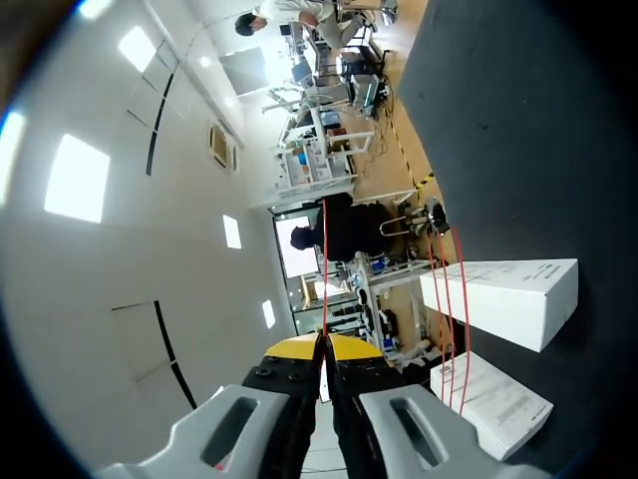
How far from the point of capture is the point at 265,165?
4727 millimetres

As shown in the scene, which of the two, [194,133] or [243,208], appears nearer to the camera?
[194,133]

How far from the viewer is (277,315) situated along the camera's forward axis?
5277 millimetres

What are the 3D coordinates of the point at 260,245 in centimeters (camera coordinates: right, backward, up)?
(-160.3, -513.6, -4.5)

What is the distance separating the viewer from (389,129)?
6.979 ft

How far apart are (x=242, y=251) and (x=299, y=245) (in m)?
2.67

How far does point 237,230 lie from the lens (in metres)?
3.92

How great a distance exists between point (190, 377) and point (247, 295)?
2258 mm

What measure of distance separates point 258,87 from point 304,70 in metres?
4.15

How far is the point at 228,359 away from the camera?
2409 millimetres

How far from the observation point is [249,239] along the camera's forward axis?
4441mm

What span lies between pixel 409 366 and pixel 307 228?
1524 millimetres

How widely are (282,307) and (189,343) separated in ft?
14.17

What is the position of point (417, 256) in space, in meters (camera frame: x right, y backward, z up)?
(1.088, -2.293, -0.149)

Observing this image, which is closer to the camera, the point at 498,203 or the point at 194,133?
the point at 498,203

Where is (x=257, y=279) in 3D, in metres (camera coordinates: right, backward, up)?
(-1.486, -4.485, -0.796)

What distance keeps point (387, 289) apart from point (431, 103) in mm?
3810

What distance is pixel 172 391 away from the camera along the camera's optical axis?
1164mm

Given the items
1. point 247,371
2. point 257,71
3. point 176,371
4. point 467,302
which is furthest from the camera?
point 257,71

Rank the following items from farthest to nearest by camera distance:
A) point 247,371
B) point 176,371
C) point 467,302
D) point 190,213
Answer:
1. point 247,371
2. point 190,213
3. point 176,371
4. point 467,302

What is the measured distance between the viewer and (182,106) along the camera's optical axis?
2.06m

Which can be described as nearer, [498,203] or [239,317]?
[498,203]

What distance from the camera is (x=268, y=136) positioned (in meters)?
4.73
